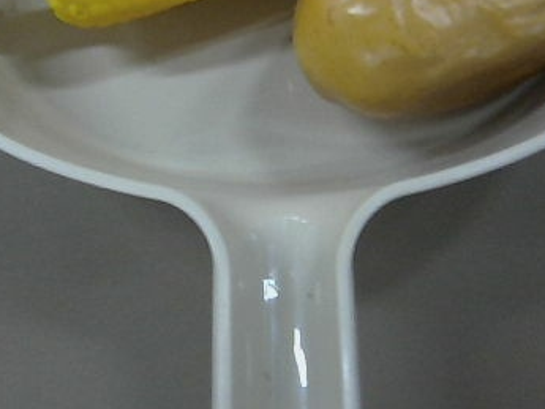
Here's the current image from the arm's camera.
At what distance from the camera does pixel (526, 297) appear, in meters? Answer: Close to 0.239 m.
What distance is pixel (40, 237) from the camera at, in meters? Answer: Somewhere near 0.238 m.
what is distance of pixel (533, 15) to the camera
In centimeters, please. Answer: The depth is 17.7 cm.
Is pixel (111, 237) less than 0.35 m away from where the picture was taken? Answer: Yes
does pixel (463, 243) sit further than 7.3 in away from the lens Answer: Yes
